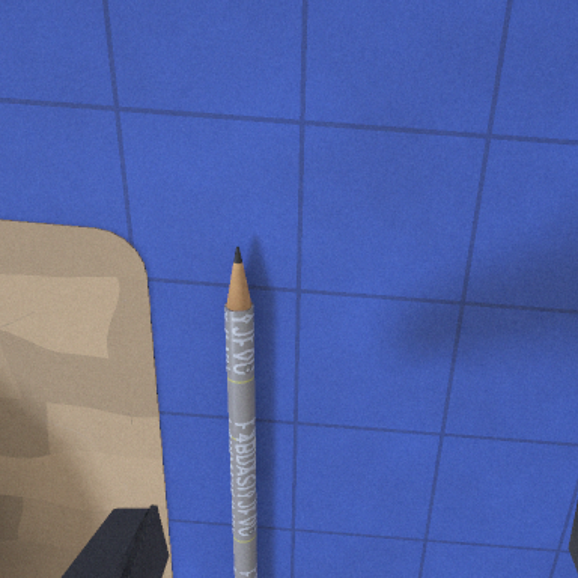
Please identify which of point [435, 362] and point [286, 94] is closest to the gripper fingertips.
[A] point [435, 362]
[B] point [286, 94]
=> [A] point [435, 362]
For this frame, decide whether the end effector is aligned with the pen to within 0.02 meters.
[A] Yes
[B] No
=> [B] No
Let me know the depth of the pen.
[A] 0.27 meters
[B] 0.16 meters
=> [B] 0.16 meters
